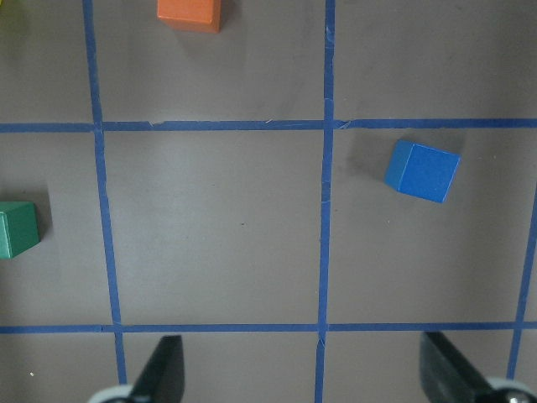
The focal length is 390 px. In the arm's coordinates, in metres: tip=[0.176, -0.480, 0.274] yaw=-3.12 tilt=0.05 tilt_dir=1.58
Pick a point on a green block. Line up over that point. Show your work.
Green block: at (19, 235)
Going straight down, the gripper lands at: (281, 213)
Offset right in the image ~ -0.275 m
Offset up in the image ~ -0.010 m
Image right, in the arm's axes = (cos(yaw), sin(yaw)) = (cos(-3.12), sin(-3.12)) = (-1.000, -0.022)
Image up, in the arm's axes = (-sin(yaw), cos(yaw)) = (0.022, -1.000)
Move = offset right * image right + offset up * image up = -0.275 * (-1.000, -0.022) + (-0.010) * (0.022, -1.000) = (0.275, 0.016) m
Target = tip + move = (0.176, -0.480) + (0.275, 0.016) = (0.451, -0.464) m
Distance to move = sqrt(0.275**2 + 0.016**2) = 0.275 m
Already lined up (within 0.02 m)? 0.275 >= 0.02, so no
